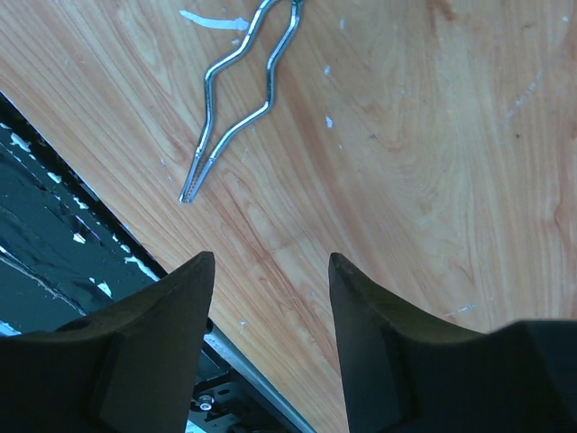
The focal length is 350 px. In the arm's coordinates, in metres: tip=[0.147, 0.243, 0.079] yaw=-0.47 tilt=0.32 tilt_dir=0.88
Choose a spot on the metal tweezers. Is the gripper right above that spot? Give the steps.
Metal tweezers: pixel (191, 187)
Spot straight below the gripper: (266, 187)
Error right in the image ≈ -0.043 m
Error up in the image ≈ 0.002 m
Image right, in the arm's axes = (cos(yaw), sin(yaw)) = (cos(-0.47), sin(-0.47)) = (0.892, -0.453)
Image up, in the arm's axes = (-sin(yaw), cos(yaw)) = (0.453, 0.892)
Move = error right × image right + error up × image up = -0.043 × (0.892, -0.453) + 0.002 × (0.453, 0.892) = (-0.037, 0.021) m
New position = tip + move = (0.147, 0.243) + (-0.037, 0.021) = (0.110, 0.264) m
Length of the move = √((-0.037)² + 0.021²) = 0.043 m
Lined up (within 0.02 m)? 0.043 ≥ 0.02, so no
